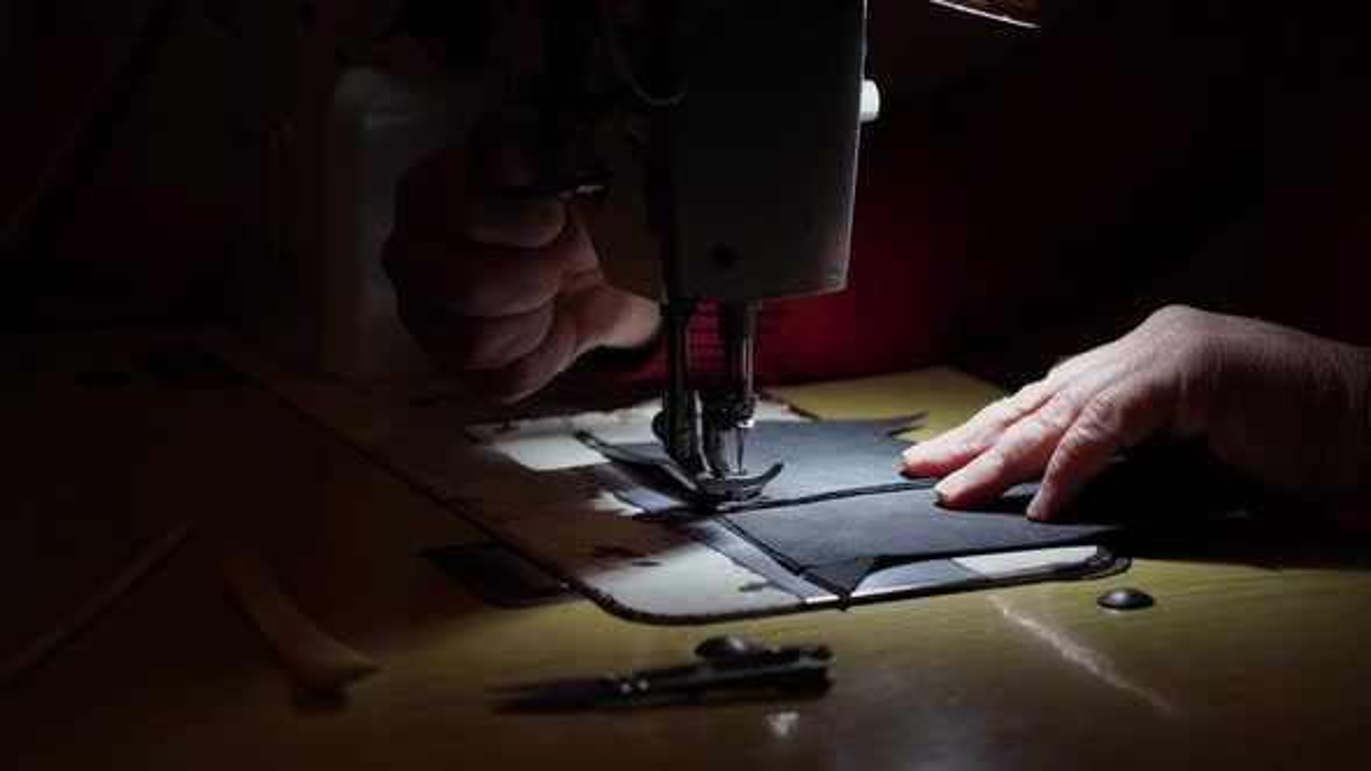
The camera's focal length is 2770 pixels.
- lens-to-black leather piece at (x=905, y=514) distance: 95.0 centimetres.
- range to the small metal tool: 81.0 centimetres.
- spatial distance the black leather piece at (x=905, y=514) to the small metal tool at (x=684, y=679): 16.4 centimetres.
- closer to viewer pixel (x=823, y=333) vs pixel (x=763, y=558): Pixel (x=763, y=558).
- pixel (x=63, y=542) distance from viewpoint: 94.7 centimetres.
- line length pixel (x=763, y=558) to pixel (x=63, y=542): 24.0 centimetres.
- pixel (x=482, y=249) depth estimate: 107.0 centimetres.
